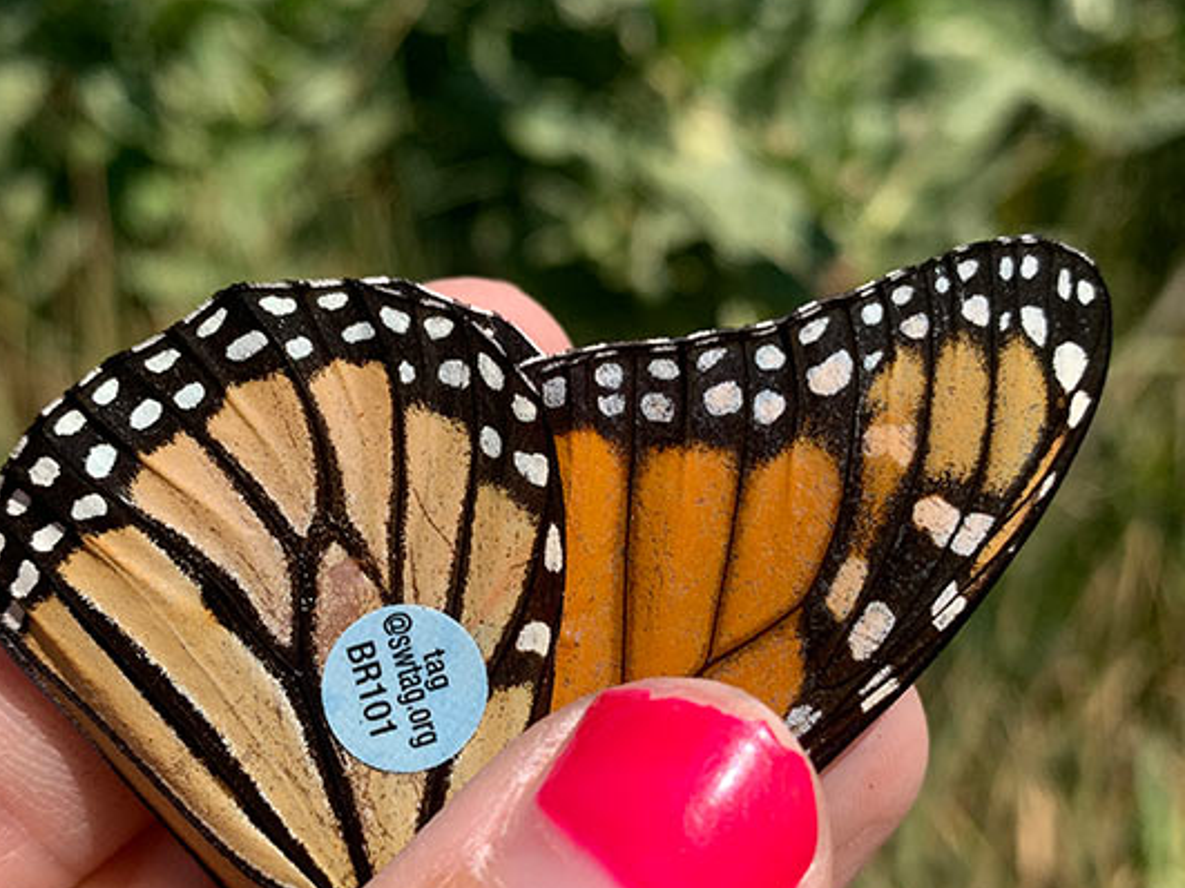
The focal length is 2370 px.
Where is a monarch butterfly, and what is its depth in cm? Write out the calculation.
Pixel: (514, 532)
Opposite edges: (5, 639), (1094, 398)
Apparent size = √((1094 − 5)² + (639 − 398)²) = 1115 px
Real size ≈ 6.1 cm
Distance = focal length × real size ÷ apparent size = 2370 × 6.1 ÷ 1115 = 13.0 cm
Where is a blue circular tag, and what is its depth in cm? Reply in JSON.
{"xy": [405, 688], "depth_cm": 12.6}
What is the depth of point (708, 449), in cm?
13.1
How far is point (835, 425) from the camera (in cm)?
12.8
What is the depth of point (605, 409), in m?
0.134
